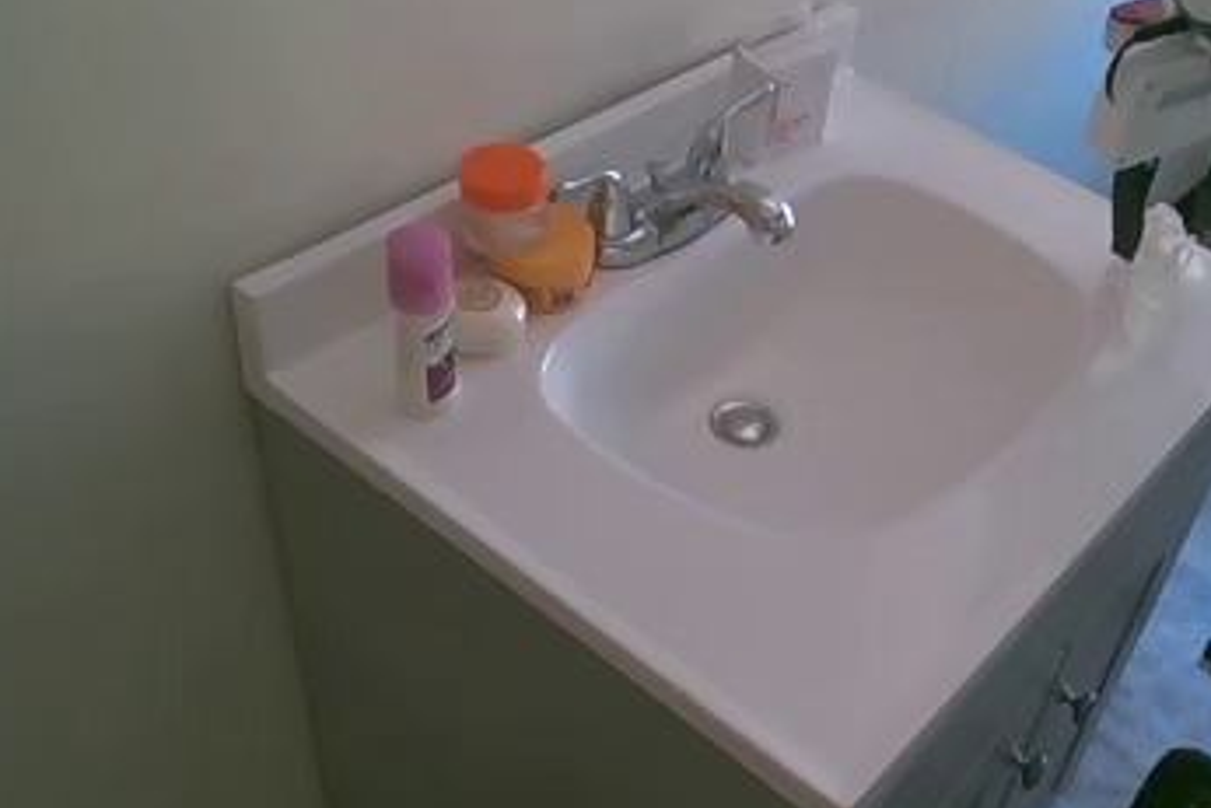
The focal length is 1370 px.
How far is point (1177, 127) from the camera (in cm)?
95.0
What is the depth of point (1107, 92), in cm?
91.2
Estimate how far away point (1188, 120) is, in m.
0.952
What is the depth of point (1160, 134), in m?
0.943
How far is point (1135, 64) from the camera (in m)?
0.903
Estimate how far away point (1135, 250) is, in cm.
102.4
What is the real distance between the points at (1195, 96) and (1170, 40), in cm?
4.8
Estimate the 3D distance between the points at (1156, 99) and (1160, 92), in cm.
0.5
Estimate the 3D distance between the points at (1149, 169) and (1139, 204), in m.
0.029
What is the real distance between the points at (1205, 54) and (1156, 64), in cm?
4.5
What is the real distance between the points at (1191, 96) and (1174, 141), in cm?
3.3
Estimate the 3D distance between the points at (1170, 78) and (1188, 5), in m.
0.129
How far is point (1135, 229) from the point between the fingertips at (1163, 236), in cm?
6.0
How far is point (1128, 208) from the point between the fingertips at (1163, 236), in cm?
7.1
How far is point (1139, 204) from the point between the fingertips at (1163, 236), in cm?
7.6
